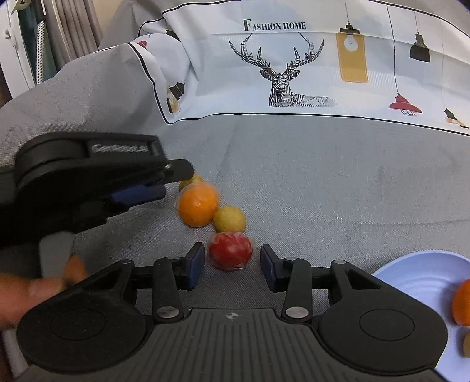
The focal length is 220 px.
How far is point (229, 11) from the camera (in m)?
0.337
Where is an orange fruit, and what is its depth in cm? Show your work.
Pixel: (198, 202)
Edges: (187, 224), (207, 183)
Apparent size = sqrt((207 - 187)^2 + (224 - 183)^2) = 46 px
Real size: about 4.1 cm
Depth = focal length * real size / apparent size = 220 * 4.1 / 46 = 19.6 cm
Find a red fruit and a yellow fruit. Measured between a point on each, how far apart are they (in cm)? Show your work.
Red fruit: pixel (231, 251), depth: about 15.5 cm
Yellow fruit: pixel (229, 218), depth: about 18.0 cm
Difference across the image: about 2.2 cm
Depth difference = 18.0 - 15.5 = 2.5 cm
Straight-line distance = sqrt(difference across the image^2 + depth difference^2) = sqrt(2.2^2 + 2.5^2) = 3.3 cm
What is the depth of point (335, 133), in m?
0.276
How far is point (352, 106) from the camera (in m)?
0.328
